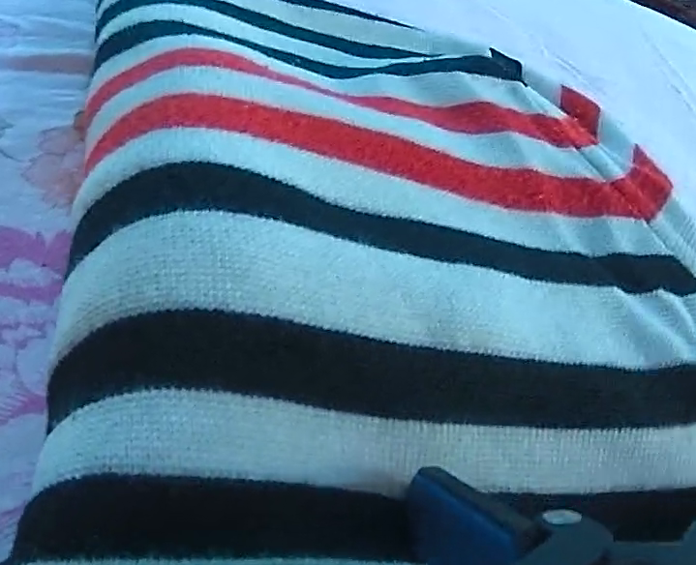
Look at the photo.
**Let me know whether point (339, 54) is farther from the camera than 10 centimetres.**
Yep.

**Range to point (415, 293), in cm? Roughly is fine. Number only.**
17

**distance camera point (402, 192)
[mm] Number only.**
195

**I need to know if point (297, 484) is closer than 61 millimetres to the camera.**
Nope.

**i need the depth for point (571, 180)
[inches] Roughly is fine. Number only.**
9

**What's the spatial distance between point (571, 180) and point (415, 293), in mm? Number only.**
95

